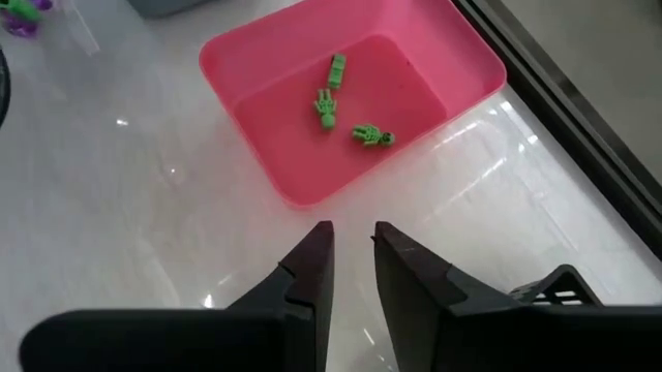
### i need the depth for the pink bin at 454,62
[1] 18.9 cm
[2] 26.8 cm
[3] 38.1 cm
[2]

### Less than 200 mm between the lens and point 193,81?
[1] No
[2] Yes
[1]

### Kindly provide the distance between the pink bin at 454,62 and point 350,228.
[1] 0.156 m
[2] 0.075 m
[1]

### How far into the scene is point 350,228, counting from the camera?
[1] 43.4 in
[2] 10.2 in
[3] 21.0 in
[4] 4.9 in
[2]

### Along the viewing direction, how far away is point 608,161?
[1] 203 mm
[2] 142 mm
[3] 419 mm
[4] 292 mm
[4]

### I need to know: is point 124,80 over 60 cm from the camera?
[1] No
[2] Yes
[1]

